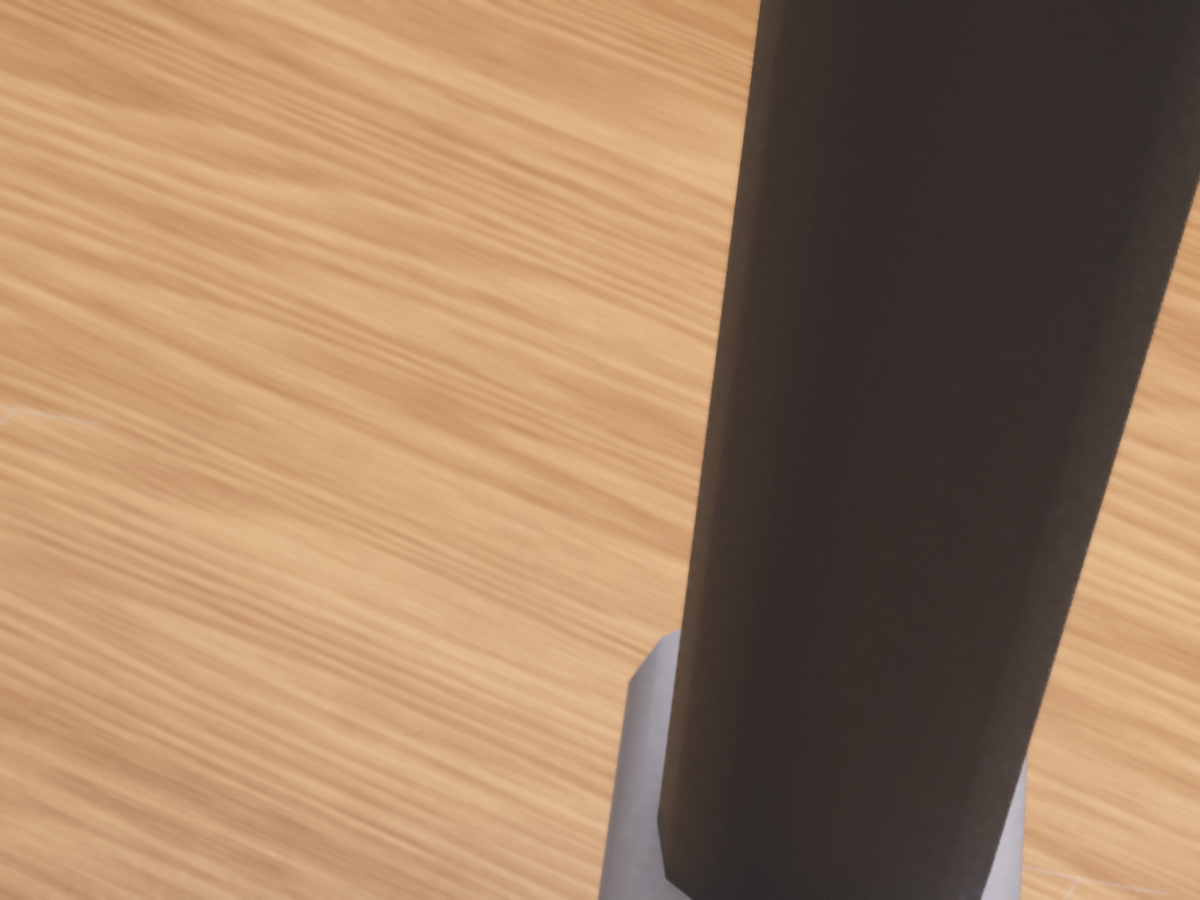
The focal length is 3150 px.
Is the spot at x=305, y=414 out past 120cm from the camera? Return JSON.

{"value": false}

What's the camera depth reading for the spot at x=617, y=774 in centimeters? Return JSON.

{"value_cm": 64.0}

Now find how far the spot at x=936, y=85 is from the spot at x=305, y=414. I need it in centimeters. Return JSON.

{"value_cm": 47.8}

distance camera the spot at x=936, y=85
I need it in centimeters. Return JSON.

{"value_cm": 39.6}

